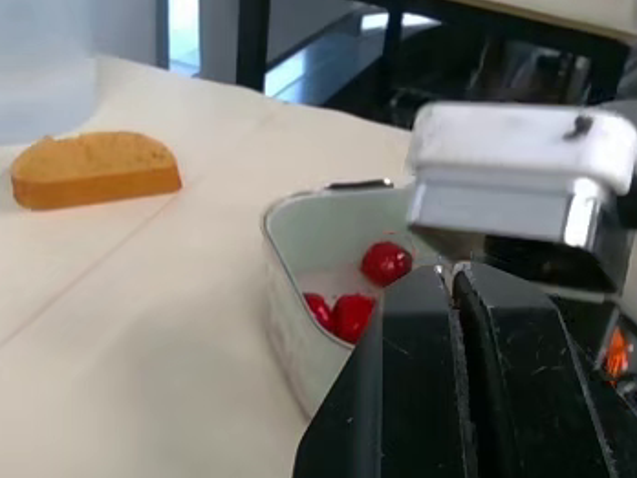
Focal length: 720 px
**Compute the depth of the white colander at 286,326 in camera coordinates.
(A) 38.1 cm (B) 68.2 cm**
A

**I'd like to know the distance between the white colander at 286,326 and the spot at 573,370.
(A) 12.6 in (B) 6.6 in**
A

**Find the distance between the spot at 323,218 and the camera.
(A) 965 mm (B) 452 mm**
B

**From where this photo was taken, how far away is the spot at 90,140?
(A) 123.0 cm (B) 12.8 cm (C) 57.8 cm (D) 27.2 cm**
C

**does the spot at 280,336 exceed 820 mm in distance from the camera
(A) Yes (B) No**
B

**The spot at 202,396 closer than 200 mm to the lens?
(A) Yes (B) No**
B

